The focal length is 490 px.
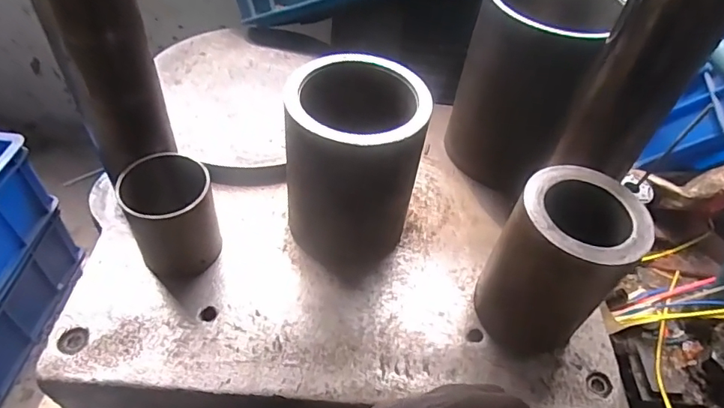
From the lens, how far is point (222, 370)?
0.38 meters

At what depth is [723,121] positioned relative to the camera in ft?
1.90

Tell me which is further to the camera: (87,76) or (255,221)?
(255,221)

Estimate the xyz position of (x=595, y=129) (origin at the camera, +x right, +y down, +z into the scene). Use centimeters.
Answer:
(18.2, -5.8, 38.1)

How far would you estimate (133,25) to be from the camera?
0.35 metres

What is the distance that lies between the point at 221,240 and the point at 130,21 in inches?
7.68

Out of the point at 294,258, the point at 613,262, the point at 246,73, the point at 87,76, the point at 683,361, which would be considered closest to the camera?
the point at 613,262

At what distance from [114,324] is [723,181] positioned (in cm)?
66.0

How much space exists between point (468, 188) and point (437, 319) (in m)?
0.17

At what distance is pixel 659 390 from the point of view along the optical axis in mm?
483

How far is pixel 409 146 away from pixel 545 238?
0.12 meters

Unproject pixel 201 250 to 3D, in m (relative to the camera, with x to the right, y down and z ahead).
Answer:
(-0.138, 0.040, 0.419)

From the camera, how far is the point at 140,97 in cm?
39.2

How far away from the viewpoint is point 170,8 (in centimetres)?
95.2

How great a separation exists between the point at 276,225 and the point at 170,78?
236 millimetres

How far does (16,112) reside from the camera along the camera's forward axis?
43.55 inches

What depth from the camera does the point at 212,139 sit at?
511 millimetres

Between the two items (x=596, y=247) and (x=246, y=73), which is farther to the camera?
(x=246, y=73)

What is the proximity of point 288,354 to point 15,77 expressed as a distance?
42.07 inches

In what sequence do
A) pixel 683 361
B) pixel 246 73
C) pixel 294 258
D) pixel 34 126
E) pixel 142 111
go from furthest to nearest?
pixel 34 126
pixel 246 73
pixel 683 361
pixel 294 258
pixel 142 111

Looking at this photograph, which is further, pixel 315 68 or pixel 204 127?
pixel 204 127

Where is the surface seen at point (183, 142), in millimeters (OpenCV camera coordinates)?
(-184, -64, 501)

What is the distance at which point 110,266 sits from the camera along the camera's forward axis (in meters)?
0.43
